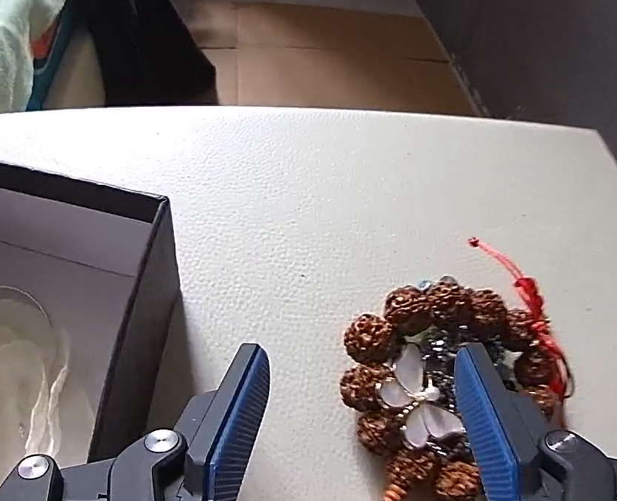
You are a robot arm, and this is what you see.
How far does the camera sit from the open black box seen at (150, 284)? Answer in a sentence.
The depth is 126 millimeters.
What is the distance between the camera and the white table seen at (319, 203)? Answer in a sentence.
The depth is 211 millimeters.
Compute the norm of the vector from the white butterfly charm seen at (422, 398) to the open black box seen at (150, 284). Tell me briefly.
97 millimeters or so.
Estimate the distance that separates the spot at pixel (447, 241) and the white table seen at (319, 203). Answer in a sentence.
I'd say 64 millimeters.
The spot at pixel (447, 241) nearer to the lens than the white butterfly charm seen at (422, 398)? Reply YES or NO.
NO
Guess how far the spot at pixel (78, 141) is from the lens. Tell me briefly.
Maybe 207 millimeters.
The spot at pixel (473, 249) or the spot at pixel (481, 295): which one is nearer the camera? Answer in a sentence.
I'd say the spot at pixel (481, 295).
